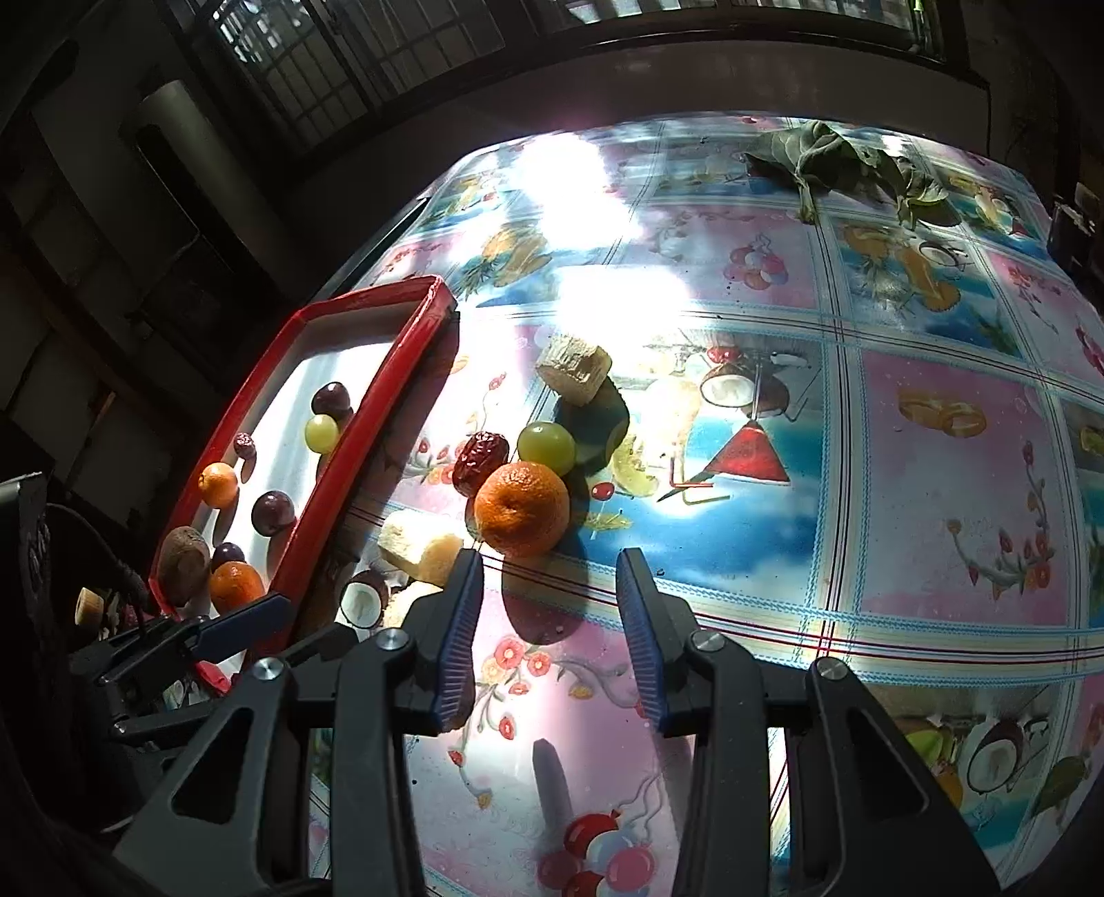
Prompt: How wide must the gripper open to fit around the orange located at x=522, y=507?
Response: I'd put it at 3.4 centimetres.

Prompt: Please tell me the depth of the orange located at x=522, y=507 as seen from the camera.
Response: About 14.6 centimetres.

